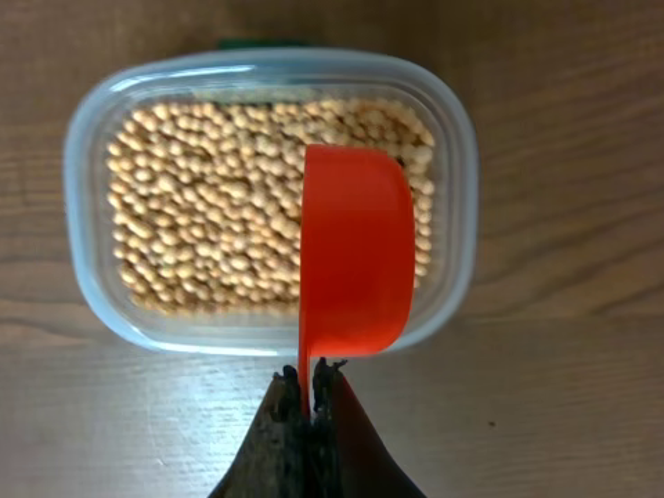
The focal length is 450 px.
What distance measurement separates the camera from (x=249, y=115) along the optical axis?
19.2 cm

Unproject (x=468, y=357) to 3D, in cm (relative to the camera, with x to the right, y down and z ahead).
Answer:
(7.8, 6.3, 26.7)

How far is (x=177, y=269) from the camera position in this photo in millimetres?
194

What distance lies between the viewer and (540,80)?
0.791ft

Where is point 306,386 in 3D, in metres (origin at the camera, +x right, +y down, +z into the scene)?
(-0.005, 0.026, 0.085)

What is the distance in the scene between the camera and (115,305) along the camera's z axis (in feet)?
0.593

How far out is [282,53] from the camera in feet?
0.539

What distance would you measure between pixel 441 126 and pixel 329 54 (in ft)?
0.169

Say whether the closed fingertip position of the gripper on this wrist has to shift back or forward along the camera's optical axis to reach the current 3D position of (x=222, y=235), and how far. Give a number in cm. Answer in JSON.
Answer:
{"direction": "forward", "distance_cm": 10.0}

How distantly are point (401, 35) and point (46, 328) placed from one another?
0.852ft

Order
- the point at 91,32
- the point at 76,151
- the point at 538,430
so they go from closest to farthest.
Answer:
the point at 76,151
the point at 91,32
the point at 538,430

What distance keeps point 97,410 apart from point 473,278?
9.35 inches

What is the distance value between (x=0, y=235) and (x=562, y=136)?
1.038 ft

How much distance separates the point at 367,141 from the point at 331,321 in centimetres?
12.1

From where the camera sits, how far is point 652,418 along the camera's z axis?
0.278 meters

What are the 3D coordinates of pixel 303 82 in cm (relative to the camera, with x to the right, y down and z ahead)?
(-1.1, -6.5, 17.4)

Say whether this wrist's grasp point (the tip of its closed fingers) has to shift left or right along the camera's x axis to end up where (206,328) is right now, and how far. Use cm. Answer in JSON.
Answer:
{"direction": "left", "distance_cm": 4.5}

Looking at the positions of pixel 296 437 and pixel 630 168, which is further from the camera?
pixel 630 168

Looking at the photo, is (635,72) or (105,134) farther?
(635,72)

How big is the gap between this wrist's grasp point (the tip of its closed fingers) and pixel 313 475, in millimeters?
24

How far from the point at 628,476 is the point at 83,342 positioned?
33.7 cm

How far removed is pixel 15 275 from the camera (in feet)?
0.807

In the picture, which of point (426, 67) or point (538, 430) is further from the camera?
point (538, 430)

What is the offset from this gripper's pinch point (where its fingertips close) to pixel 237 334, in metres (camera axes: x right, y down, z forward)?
(-0.032, 0.001, 0.092)

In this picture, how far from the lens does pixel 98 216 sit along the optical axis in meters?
0.178

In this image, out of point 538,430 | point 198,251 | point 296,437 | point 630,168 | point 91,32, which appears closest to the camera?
point 296,437

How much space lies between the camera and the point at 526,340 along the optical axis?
10.50 inches
